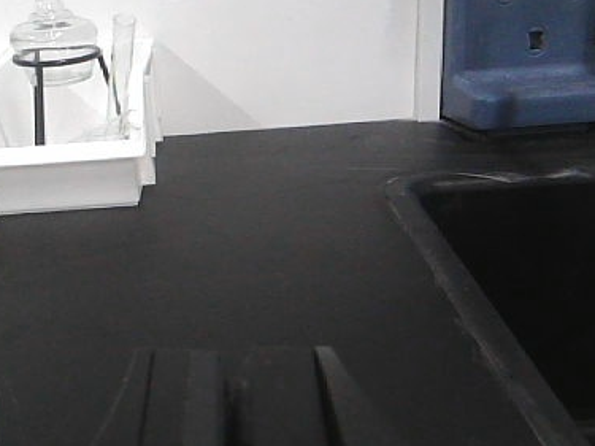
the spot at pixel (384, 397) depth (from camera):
16.9 in.
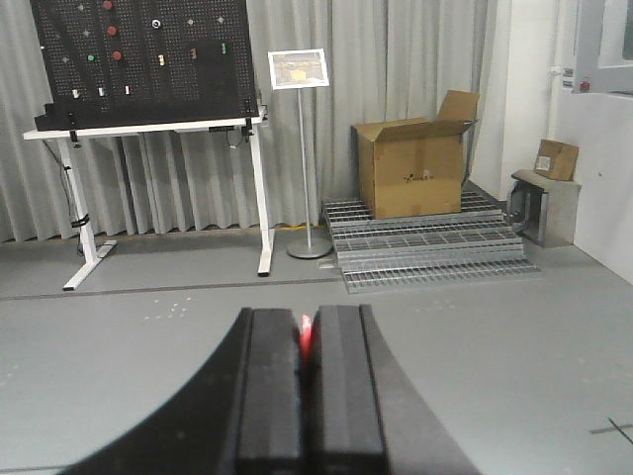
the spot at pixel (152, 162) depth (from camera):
120.2 in.
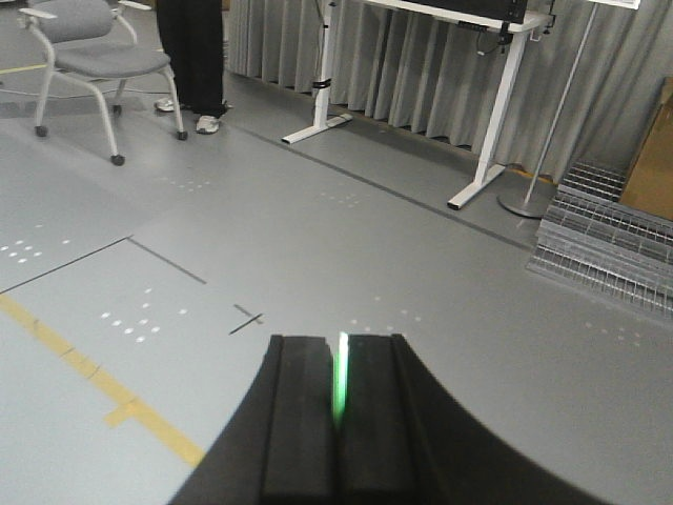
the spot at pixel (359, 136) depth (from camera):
124.2 in.
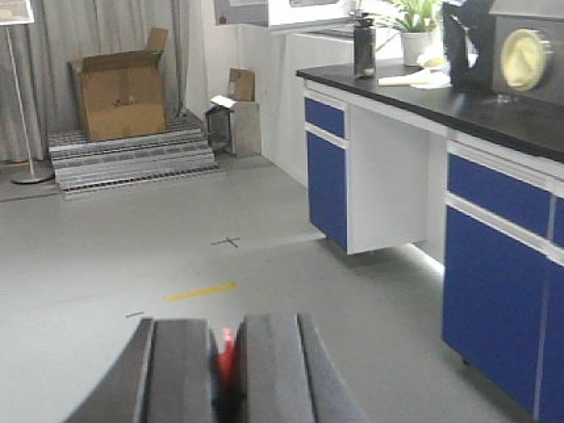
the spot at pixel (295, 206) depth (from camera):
128.0 in.
